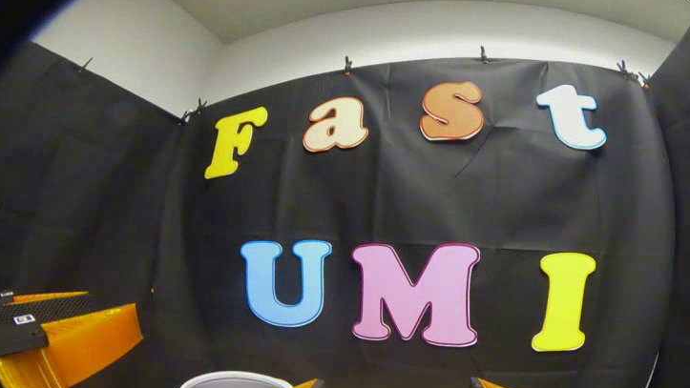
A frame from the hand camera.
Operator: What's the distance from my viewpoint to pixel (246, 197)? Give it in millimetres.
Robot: 1203 mm.
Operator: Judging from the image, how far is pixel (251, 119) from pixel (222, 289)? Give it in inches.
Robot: 33.2 in.
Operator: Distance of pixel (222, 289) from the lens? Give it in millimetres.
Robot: 1128 mm.
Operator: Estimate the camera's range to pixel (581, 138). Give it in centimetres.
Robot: 75.7 cm.
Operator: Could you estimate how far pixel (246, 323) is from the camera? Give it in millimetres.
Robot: 1038 mm.
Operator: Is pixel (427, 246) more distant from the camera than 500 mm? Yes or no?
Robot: Yes.
